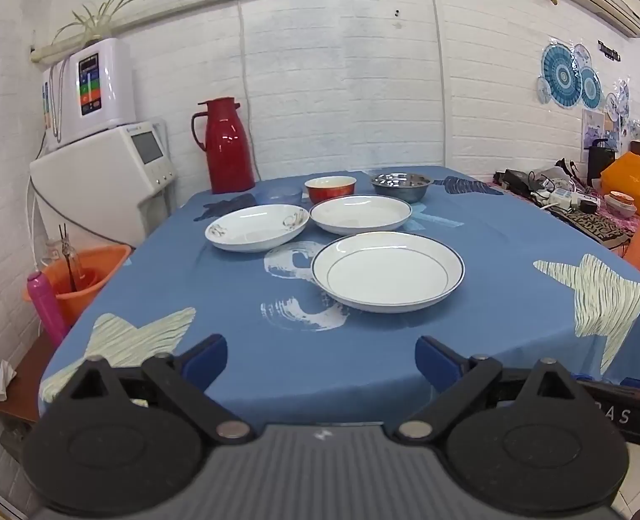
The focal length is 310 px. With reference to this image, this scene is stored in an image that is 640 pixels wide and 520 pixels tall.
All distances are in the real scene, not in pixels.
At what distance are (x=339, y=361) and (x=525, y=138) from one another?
1.296 m

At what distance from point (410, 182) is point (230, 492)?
0.714m

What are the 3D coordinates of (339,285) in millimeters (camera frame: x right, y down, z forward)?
(23, 29, 364)

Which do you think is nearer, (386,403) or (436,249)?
(386,403)

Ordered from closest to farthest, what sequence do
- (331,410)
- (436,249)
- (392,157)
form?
(331,410), (436,249), (392,157)

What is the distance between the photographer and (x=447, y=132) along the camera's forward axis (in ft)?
3.305

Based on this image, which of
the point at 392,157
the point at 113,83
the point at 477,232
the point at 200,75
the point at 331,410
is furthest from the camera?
the point at 392,157

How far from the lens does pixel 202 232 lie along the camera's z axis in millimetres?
609

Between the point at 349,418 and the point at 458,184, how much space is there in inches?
28.83

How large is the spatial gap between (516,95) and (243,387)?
136.1cm

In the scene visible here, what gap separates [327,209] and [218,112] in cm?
52.1

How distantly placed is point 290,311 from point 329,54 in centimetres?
89.5

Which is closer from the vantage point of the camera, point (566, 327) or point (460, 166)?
point (566, 327)

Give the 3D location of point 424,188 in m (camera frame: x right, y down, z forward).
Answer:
(0.220, -0.150, 0.621)

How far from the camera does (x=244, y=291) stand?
38.8 centimetres

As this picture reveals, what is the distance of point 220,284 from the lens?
40.8 cm

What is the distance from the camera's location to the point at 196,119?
873 mm

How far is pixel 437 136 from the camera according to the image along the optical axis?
1013mm

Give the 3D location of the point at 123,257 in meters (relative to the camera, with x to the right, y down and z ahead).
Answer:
(-0.529, -0.007, 0.720)

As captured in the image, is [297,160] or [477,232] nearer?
[477,232]

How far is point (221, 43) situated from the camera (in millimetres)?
800

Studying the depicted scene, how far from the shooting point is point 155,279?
435mm

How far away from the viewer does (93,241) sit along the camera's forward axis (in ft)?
2.560
